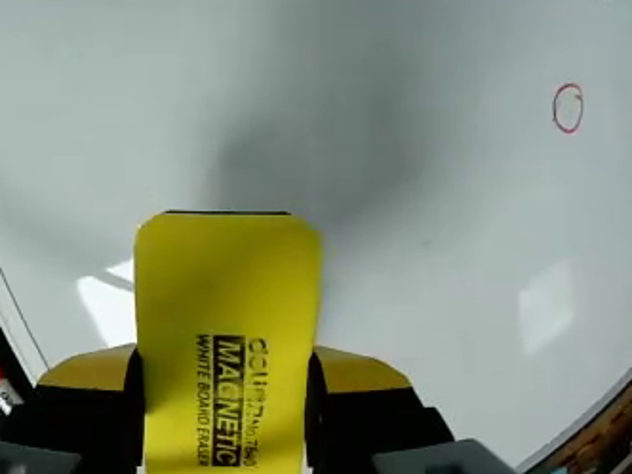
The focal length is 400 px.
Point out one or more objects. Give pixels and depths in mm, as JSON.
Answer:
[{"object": "yellow eraser", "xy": [225, 305], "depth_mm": 94}]

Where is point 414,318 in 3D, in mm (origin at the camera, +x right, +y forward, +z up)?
(54, 210, -45)

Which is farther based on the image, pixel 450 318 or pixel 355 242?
pixel 450 318

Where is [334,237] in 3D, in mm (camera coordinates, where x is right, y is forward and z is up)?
(9, 193, 0)

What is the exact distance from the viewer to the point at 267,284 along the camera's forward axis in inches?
3.79

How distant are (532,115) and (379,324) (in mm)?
148

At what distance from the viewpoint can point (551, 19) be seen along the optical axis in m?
0.202

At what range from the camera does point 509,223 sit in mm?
214

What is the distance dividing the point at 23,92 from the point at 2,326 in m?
0.129

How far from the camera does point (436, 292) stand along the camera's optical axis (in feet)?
0.690

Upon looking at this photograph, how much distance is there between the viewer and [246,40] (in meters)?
0.168

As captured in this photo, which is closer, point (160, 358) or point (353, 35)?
point (160, 358)

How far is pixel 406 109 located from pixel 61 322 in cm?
20.6

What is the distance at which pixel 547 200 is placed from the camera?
21.8 cm

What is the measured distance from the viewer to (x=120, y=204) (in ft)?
0.556

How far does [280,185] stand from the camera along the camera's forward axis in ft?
0.601

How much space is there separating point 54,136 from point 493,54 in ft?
0.782

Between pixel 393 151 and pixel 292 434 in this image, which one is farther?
pixel 393 151
